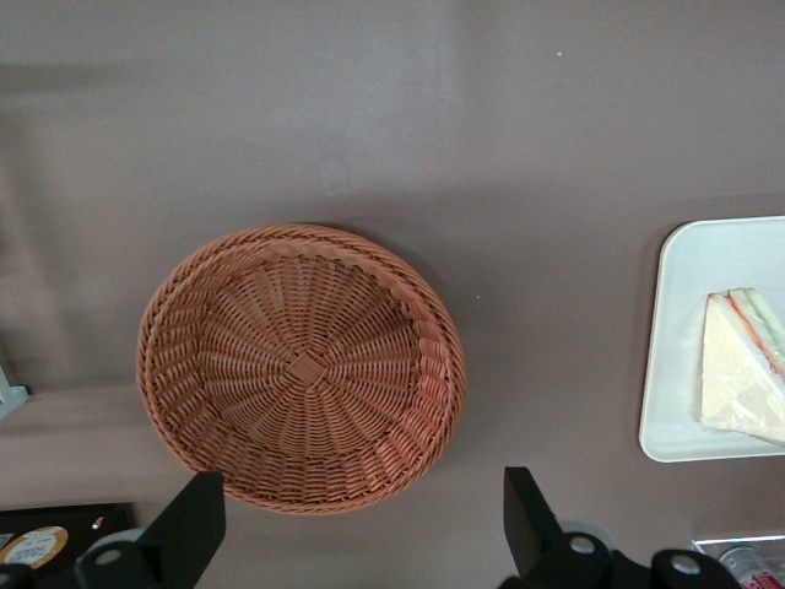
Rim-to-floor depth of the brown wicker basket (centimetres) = 4.9 cm
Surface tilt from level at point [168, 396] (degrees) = 59°
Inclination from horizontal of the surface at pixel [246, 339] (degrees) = 3°
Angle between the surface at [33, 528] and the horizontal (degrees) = 88°
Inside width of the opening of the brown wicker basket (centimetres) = 27.6 cm
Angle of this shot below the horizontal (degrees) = 72°
